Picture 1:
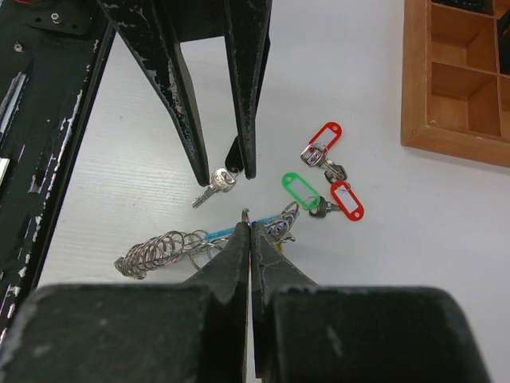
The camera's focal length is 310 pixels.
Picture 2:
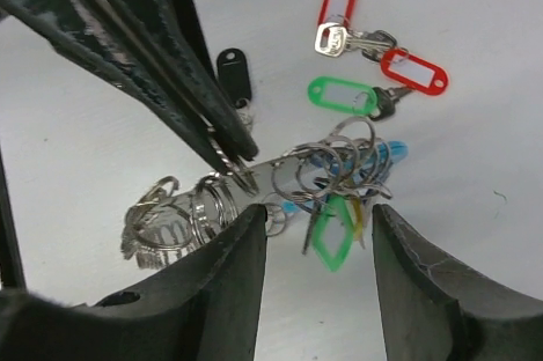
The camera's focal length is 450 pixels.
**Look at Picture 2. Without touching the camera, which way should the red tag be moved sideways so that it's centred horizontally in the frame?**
Left

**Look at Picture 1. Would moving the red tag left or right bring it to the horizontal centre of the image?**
Left

